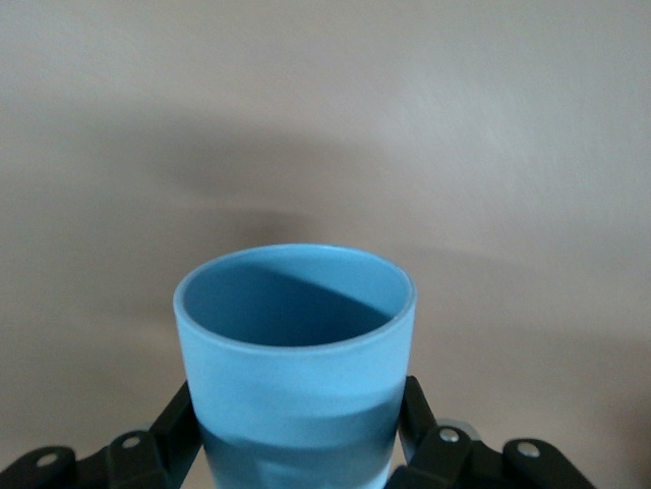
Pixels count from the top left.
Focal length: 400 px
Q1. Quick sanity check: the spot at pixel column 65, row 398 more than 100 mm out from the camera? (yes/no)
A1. Yes.

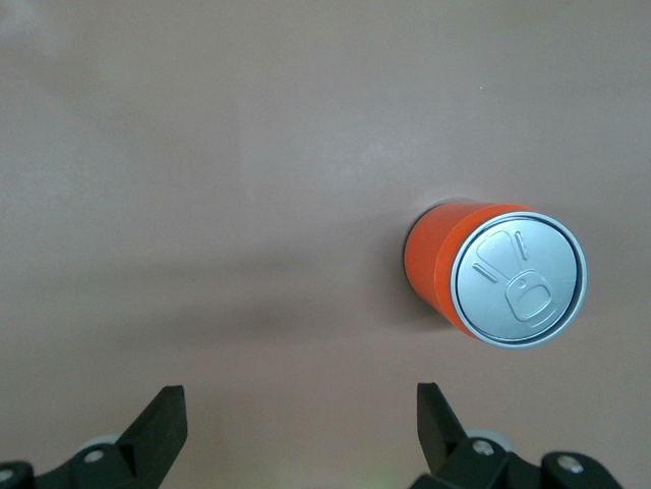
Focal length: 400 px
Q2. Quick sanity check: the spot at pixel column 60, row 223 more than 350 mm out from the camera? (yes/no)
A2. Yes.

